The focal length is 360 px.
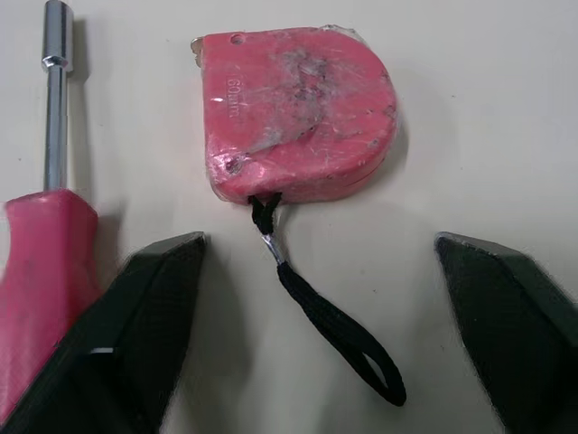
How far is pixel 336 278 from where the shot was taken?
95mm

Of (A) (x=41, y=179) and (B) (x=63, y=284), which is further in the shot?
(A) (x=41, y=179)

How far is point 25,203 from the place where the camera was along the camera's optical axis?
0.277ft

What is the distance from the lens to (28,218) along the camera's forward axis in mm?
83

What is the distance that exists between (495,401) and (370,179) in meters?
0.063

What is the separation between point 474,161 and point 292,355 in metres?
0.081

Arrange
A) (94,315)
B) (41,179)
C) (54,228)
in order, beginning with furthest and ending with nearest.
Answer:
(41,179)
(54,228)
(94,315)

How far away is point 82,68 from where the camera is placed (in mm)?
123

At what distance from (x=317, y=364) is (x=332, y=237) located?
33 mm

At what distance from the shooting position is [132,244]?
0.099m

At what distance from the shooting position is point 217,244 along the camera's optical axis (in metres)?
0.099

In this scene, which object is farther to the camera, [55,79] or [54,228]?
[55,79]

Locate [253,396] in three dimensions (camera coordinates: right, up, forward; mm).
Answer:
(-9, -43, 84)

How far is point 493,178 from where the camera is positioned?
109 millimetres

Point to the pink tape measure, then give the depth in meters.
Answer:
(298,112), 0.095 meters

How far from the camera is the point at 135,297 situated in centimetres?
6.5

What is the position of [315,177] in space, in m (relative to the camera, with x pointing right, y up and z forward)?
(0.007, 0.010, 0.092)

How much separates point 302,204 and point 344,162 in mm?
19
